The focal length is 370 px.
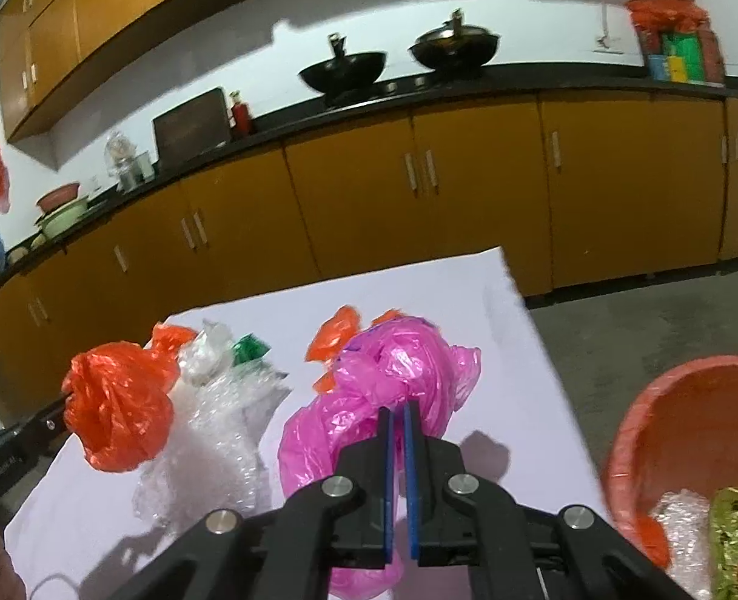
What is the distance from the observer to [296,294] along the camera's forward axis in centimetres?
55.4

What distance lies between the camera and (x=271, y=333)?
46.7 centimetres

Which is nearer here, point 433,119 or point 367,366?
point 367,366

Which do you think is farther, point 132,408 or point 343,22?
point 343,22

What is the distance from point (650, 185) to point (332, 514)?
134.1 centimetres

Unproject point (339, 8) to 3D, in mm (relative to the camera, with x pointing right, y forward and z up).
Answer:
(-151, 1228, 1243)

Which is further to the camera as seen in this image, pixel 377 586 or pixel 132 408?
pixel 132 408

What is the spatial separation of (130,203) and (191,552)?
1.435 metres

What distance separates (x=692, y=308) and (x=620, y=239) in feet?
1.249

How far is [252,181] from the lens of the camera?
3.537 ft

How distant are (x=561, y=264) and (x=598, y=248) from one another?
148 millimetres

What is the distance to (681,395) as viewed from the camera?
0.227 m

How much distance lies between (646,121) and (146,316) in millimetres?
1977

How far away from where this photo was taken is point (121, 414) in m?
0.157

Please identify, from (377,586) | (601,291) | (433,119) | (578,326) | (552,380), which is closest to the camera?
(377,586)

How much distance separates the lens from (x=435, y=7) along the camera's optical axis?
3.902 feet

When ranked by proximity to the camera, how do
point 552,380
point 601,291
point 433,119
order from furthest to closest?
point 601,291, point 433,119, point 552,380

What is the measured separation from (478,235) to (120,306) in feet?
4.747

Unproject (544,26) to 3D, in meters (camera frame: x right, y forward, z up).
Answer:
(0.719, 1.155, 1.206)

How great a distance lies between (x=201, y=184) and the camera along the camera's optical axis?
1091 mm

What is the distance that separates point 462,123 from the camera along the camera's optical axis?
37.25 inches

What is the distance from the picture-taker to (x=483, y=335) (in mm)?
350

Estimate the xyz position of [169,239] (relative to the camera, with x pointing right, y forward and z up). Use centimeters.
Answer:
(-71.7, 119.0, 22.2)
